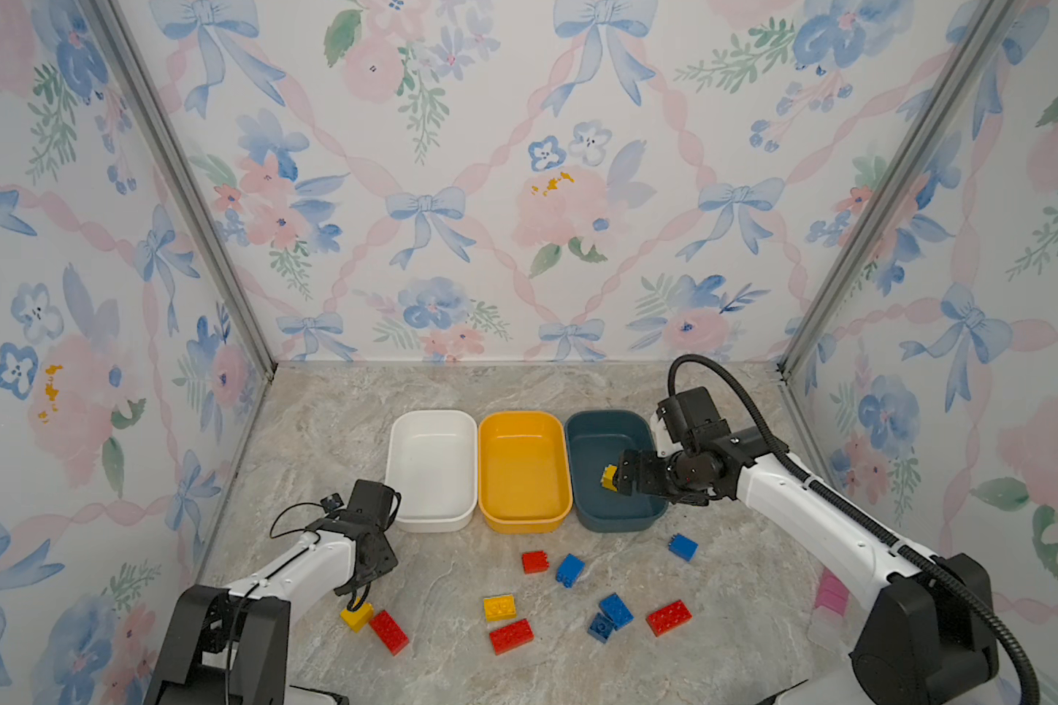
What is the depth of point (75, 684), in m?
0.70
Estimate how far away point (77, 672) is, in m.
0.70
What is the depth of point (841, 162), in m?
0.91
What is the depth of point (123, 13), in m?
0.75
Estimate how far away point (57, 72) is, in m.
0.67
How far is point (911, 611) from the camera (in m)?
0.43
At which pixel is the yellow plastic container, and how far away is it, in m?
(525, 462), 1.064 m
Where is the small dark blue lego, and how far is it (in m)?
(602, 628), 0.851 m
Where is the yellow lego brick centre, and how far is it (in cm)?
(499, 608), 88.2 cm
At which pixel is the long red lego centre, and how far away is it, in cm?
(504, 640), 83.9 cm
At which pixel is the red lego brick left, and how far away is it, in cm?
(387, 629), 84.5 cm
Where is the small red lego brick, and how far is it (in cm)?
(534, 563), 93.7 cm
